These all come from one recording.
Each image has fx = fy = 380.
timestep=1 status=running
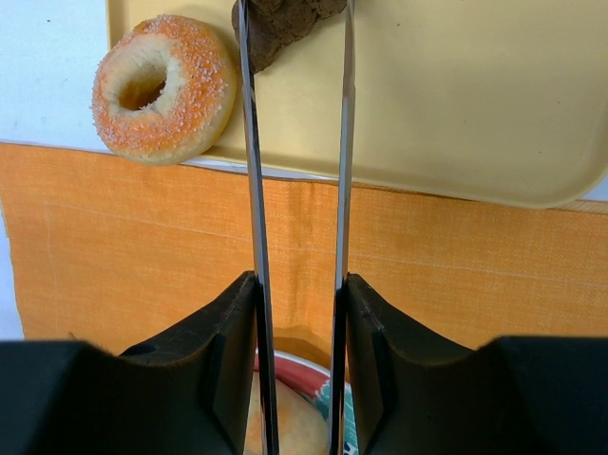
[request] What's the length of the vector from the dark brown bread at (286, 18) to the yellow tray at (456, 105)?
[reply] The dark brown bread at (286, 18) and the yellow tray at (456, 105) sit about 106 millimeters from each other.
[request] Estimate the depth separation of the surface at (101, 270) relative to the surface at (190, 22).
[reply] Compared with the surface at (190, 22), the surface at (101, 270) is farther from the lens by 103 millimeters.
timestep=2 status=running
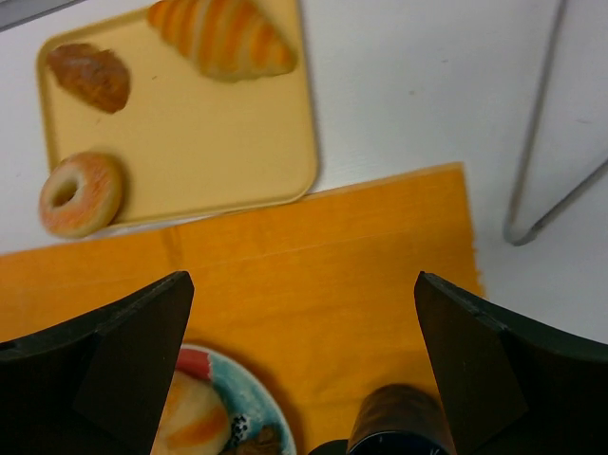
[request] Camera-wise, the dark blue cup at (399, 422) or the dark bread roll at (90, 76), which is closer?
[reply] Of the dark bread roll at (90, 76) and the dark blue cup at (399, 422), the one nearer the lens is the dark blue cup.
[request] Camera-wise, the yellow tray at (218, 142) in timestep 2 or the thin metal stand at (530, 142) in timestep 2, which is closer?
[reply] In the comparison between the yellow tray at (218, 142) in timestep 2 and the thin metal stand at (530, 142) in timestep 2, the closer to the camera is the thin metal stand.
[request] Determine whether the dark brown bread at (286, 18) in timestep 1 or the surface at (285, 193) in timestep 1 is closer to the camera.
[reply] Depth-wise, of the dark brown bread at (286, 18) in timestep 1 and the surface at (285, 193) in timestep 1, the nearer is the dark brown bread at (286, 18) in timestep 1.
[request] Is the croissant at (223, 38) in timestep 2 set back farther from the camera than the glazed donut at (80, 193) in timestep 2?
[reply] No
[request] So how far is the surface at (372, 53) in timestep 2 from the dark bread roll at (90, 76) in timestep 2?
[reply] Between the surface at (372, 53) in timestep 2 and the dark bread roll at (90, 76) in timestep 2, the distance is 289 millimeters.
